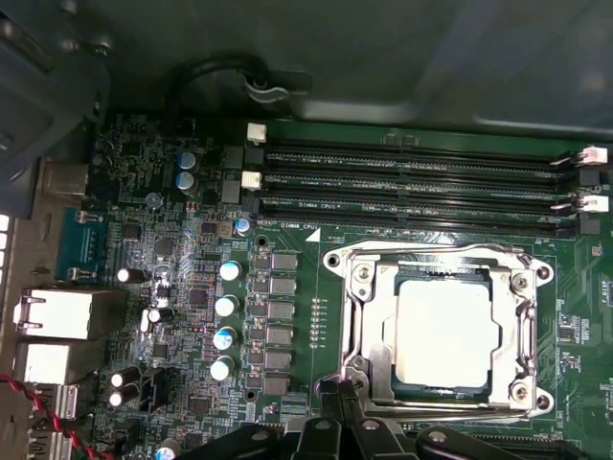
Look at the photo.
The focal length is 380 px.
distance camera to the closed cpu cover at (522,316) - 16.1 centimeters
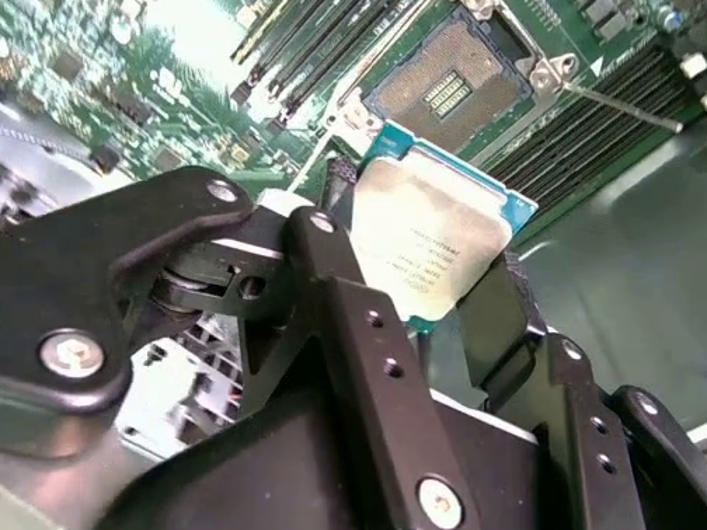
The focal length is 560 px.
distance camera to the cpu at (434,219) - 14.2 centimeters
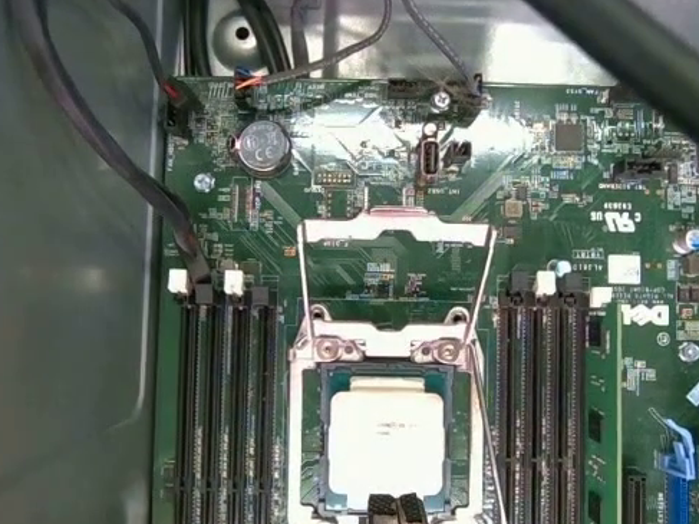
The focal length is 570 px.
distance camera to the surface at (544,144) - 22.8 centimeters
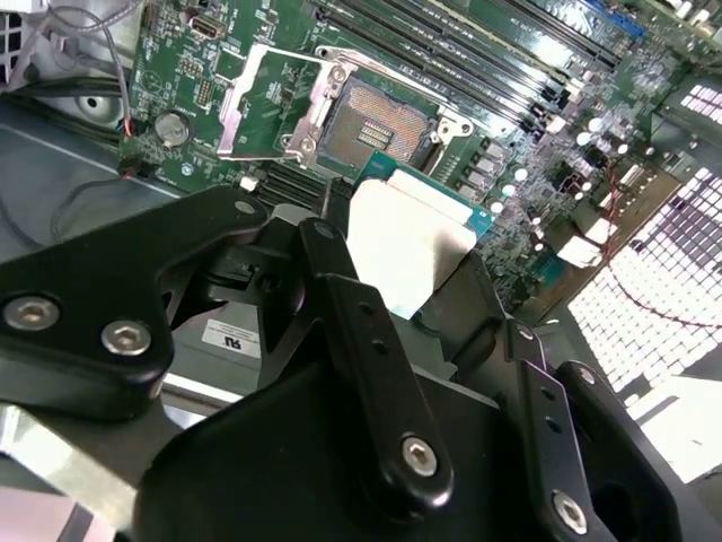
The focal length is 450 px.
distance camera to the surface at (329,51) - 24.7 centimeters
